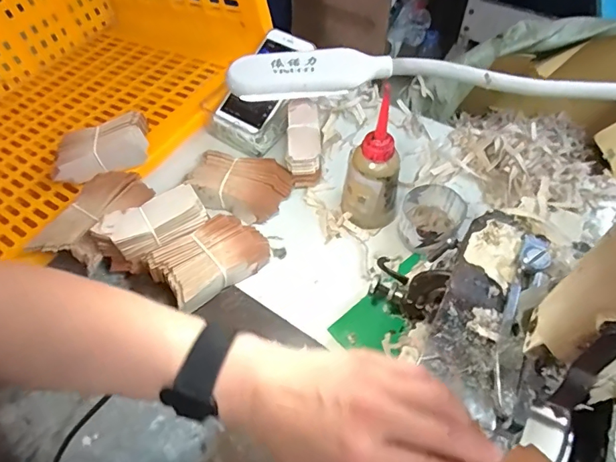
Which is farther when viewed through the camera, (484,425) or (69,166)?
(69,166)

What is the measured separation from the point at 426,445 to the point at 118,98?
0.64 metres

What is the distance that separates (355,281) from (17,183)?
1.525 feet

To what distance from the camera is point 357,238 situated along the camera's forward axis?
54.7 cm

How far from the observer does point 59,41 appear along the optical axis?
0.80 meters

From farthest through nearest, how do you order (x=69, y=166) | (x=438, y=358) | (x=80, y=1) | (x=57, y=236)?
(x=80, y=1)
(x=69, y=166)
(x=57, y=236)
(x=438, y=358)

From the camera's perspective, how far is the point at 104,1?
32.10 inches

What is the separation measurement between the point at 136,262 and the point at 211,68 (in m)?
0.36

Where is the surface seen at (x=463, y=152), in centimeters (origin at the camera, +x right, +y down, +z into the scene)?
(20.5, -10.3, 60.4)

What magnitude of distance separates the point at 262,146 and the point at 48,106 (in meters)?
0.37

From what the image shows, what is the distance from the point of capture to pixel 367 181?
48.4 cm

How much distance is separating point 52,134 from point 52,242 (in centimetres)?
25.5

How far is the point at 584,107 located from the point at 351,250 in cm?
97.3

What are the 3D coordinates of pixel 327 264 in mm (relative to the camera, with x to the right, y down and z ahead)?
(23, 38, 531)

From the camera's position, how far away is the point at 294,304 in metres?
0.50

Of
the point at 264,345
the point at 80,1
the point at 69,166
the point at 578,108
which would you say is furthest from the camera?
the point at 578,108

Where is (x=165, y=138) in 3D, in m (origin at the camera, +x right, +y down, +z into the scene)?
(-0.194, -0.127, 0.628)

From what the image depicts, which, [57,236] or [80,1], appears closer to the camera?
[57,236]

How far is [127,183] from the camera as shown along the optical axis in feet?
1.72

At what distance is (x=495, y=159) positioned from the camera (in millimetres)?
595

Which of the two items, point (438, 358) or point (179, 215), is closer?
point (438, 358)

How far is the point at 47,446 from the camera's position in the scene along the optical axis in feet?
1.40

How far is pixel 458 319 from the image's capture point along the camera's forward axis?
351mm
